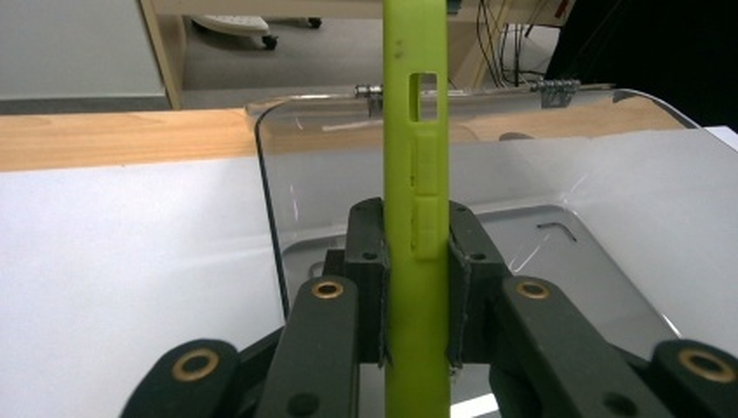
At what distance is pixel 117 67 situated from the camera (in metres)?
1.17

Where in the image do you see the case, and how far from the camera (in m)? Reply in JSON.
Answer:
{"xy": [415, 157], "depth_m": 0.089}

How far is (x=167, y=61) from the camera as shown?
4.049ft

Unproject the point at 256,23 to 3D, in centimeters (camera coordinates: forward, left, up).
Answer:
(165.3, 49.9, 81.5)

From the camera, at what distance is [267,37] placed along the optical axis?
5.589ft

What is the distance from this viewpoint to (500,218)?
0.896 feet

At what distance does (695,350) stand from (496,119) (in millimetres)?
174

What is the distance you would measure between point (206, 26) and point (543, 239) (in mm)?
1817

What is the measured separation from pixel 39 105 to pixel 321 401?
5.206ft

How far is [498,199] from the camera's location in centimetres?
28.1

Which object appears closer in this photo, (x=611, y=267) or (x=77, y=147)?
(x=611, y=267)

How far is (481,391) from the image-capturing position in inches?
7.28

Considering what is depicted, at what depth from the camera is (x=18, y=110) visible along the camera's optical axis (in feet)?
3.89

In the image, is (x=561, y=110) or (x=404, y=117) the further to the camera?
(x=561, y=110)

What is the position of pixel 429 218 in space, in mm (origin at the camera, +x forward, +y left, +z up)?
(89, -14, -2)

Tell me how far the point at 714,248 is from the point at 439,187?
0.20 m

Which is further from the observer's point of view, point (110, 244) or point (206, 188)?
point (206, 188)

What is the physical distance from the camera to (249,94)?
58.29 inches
